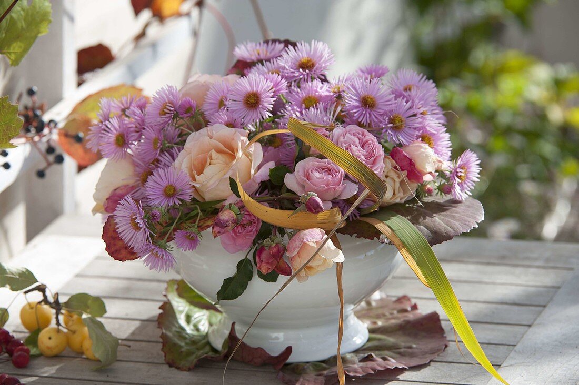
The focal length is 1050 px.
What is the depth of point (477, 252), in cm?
149.3
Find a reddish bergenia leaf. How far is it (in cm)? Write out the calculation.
Position in the image: (255, 353)
Opposite edges: (229, 344), (285, 362)
Span in the image = sqrt((285 - 229)**2 + (362 - 344)**2) = 59 px
Physical span ~ 6.3 cm
Depth = focal length * physical span / span in the image = 1050 * 6.3 / 59 = 112.1 cm
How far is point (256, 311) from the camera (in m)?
1.084
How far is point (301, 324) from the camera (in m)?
1.110
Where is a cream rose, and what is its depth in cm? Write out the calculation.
Position in the image: (218, 160)
Opposite edges: (187, 173), (260, 144)
Span in the image = sqrt((260 - 187)**2 + (173 - 144)**2) = 79 px
Physical span ~ 7.5 cm
Depth = focal length * physical span / span in the image = 1050 * 7.5 / 79 = 99.7 cm
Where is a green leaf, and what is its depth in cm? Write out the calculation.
Position in the image: (436, 282)
Opposite edges: (386, 210), (504, 383)
Span in the image = sqrt((504 - 386)**2 + (383 - 210)**2) = 209 px
Physical span ~ 19.6 cm
Depth = focal length * physical span / span in the image = 1050 * 19.6 / 209 = 98.5 cm
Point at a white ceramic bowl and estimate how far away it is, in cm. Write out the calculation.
Position in the image: (295, 302)
Opposite edges: (184, 279), (377, 289)
Span in the image = sqrt((377 - 184)**2 + (289 - 279)**2) = 193 px
Physical span ~ 19.9 cm
Depth = focal length * physical span / span in the image = 1050 * 19.9 / 193 = 108.3 cm
